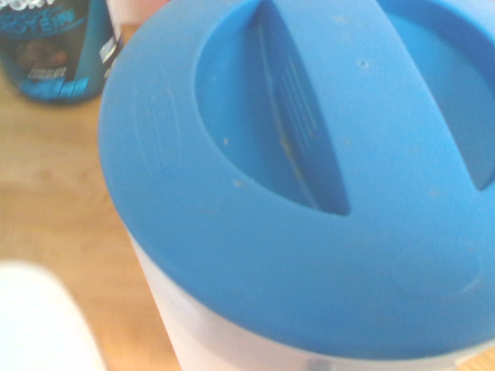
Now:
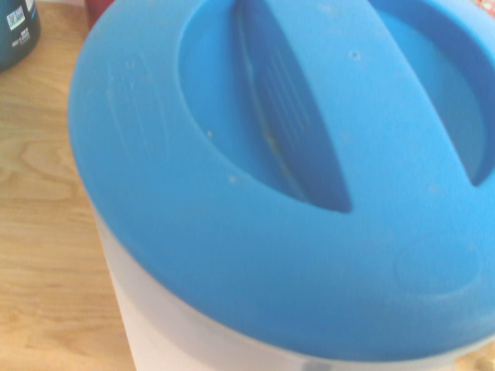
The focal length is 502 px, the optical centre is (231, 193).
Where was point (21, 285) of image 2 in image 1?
[136, 310]
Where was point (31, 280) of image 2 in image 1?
[145, 305]
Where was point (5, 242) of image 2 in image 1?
[117, 268]
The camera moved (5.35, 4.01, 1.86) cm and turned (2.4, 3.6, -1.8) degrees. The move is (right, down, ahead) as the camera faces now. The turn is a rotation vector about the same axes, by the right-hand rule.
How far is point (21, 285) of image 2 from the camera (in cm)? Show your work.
Same point in image 1: (136, 310)
Lens distortion: small
Without the rotation = (136, 310) rotated by (-2.4, -3.6, 1.8) degrees = (98, 331)
Disparity in x = 98 - 21 = 77 px
Pixels from centre = 98 - 231 = -133 px
Depth = (focal length * move right - pixels from centre * move ahead) / disparity = (502 * 5.35 - (-133) * 1.86) / 77 = (2685.7 - (-247.38)) / 77 = 2933.08 / 77 = 38.1 cm
